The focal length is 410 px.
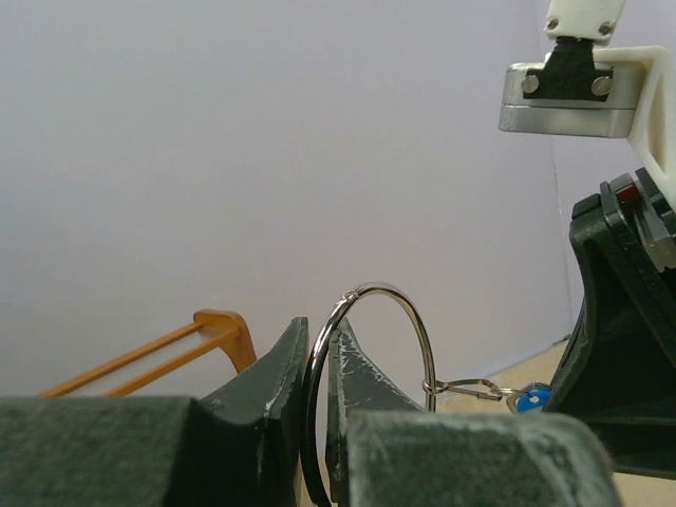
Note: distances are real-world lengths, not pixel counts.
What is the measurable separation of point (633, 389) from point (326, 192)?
0.570m

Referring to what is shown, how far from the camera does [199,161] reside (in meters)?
0.607

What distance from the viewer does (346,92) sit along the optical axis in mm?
671

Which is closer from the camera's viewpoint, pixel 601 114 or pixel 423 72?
pixel 601 114

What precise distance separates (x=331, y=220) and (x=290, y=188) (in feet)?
0.280

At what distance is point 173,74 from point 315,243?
1.062ft

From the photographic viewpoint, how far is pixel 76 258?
22.30 inches

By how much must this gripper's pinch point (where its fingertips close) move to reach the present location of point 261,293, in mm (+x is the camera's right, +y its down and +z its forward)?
(-125, 33, 518)

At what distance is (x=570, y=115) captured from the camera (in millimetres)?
125

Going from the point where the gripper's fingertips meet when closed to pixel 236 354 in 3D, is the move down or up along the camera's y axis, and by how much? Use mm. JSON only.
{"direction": "down", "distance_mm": 95}

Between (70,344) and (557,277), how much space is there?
0.902 meters

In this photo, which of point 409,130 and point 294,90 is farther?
point 409,130

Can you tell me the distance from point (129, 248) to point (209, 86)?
263mm

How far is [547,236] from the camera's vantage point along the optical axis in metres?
0.853

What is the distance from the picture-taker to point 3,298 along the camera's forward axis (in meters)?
0.543

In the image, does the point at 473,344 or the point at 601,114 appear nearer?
the point at 601,114

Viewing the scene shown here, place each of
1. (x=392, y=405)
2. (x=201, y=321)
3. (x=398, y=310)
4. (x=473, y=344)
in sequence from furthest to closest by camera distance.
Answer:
(x=473, y=344) > (x=398, y=310) > (x=201, y=321) > (x=392, y=405)

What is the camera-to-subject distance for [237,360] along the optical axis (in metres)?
0.509

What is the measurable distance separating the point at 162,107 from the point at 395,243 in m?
0.427

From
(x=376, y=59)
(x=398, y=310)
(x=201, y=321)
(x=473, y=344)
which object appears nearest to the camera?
(x=201, y=321)

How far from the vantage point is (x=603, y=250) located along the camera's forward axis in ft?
0.429

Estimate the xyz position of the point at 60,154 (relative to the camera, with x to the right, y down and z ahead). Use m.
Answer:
(-0.375, -0.136, 0.539)

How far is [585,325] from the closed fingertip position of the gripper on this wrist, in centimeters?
9.5

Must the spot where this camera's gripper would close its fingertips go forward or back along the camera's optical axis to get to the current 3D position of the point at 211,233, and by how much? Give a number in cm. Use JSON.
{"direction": "forward", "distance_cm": 48.0}

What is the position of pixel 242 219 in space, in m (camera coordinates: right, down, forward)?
(-0.158, -0.059, 0.641)

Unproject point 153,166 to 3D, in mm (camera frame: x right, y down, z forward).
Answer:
(-271, -130, 584)

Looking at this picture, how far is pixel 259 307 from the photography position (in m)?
0.668
